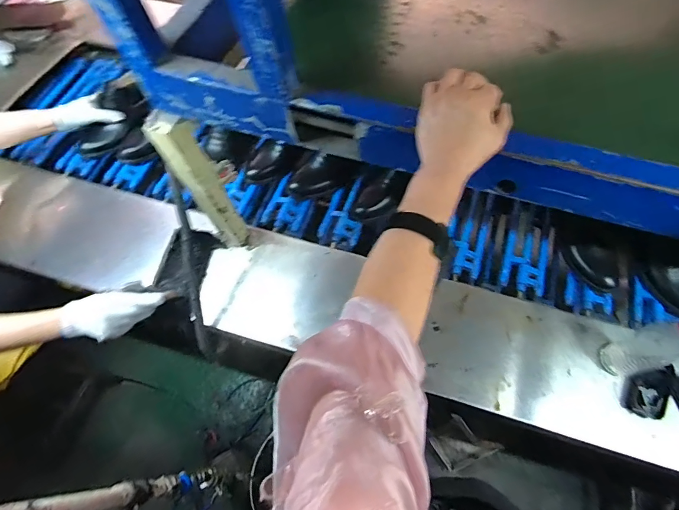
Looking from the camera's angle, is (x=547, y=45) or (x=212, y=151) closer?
(x=547, y=45)

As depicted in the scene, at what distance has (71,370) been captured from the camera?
133.8 cm

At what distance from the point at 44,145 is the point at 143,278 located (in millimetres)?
554

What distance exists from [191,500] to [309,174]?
0.765 meters

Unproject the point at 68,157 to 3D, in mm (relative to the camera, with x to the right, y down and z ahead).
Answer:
(-664, -241, 1066)

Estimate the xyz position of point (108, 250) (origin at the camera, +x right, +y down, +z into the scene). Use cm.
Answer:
(-49.8, -1.0, 93.1)

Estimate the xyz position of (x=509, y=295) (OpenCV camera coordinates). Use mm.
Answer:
(364, 86, 822)

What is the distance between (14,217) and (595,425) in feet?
4.218

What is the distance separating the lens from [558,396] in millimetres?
703

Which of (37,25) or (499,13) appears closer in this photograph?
(499,13)

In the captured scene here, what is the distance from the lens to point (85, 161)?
1.058 metres

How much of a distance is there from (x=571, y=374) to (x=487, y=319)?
0.181 m

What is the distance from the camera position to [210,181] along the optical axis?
708 mm

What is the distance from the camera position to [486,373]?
72.9 centimetres

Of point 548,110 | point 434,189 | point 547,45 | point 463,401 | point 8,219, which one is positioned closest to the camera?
point 434,189

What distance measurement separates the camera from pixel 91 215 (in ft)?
3.202

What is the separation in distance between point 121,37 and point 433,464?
50.70 inches

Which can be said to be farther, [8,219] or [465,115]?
[8,219]

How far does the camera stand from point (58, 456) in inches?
51.64

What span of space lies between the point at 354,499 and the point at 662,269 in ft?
2.924

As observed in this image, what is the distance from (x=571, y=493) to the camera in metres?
1.151

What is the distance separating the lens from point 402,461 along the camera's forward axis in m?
0.265

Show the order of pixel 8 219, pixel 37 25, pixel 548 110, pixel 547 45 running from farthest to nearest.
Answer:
pixel 37 25, pixel 8 219, pixel 548 110, pixel 547 45
